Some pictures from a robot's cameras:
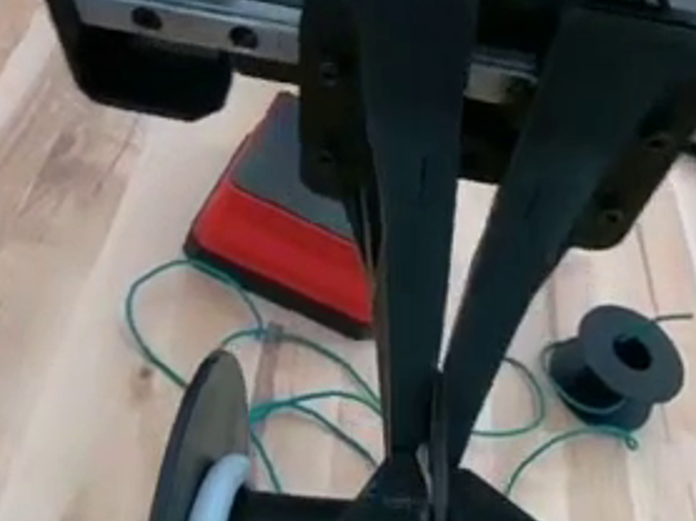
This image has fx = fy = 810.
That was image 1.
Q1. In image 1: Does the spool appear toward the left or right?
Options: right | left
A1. right

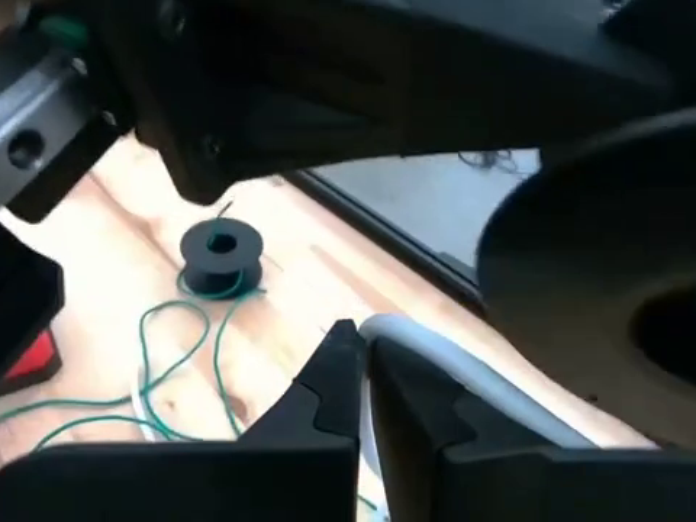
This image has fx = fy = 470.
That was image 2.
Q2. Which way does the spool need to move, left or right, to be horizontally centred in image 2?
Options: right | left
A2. right

